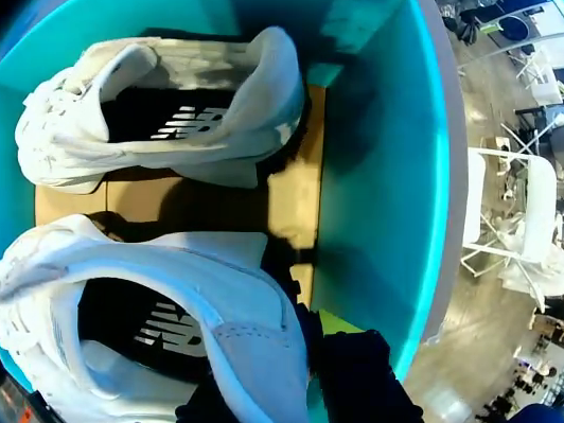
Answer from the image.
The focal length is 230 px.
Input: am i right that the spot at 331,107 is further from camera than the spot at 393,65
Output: yep
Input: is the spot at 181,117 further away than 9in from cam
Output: nope
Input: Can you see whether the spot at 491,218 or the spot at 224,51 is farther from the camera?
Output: The more distant is the spot at 491,218.
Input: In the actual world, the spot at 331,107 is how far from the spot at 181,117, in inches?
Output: Approximately 5.0in.
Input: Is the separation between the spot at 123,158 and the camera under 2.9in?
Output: nope
